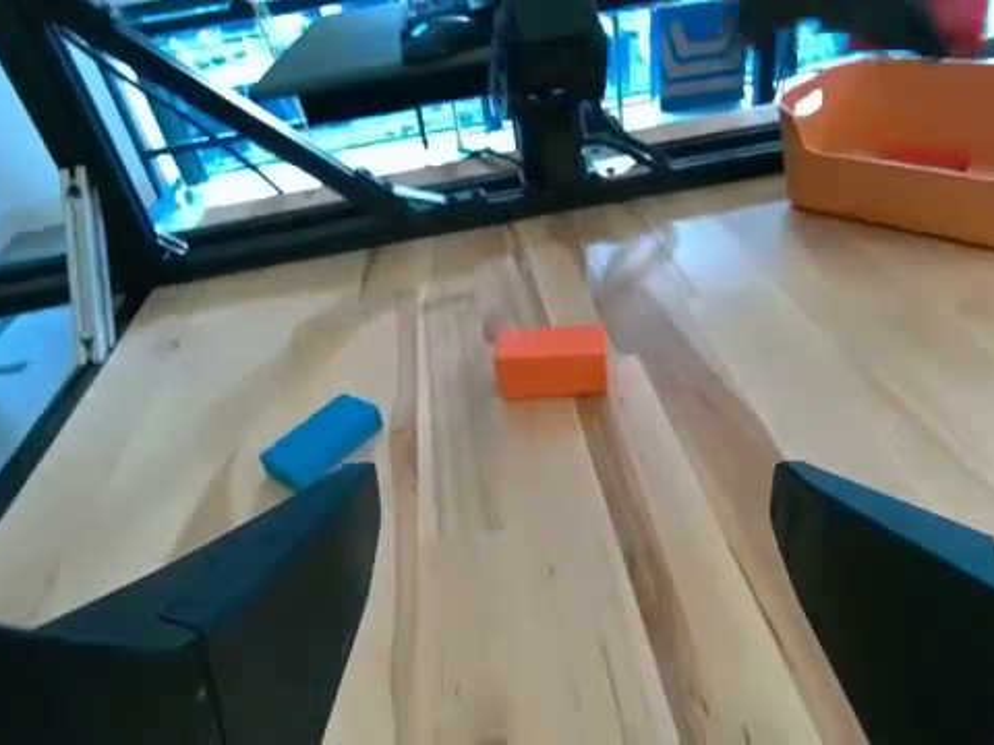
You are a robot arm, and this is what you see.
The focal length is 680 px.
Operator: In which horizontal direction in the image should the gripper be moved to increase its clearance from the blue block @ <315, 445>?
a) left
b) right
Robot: b) right
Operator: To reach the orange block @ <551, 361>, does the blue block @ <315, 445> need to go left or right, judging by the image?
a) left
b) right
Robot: b) right
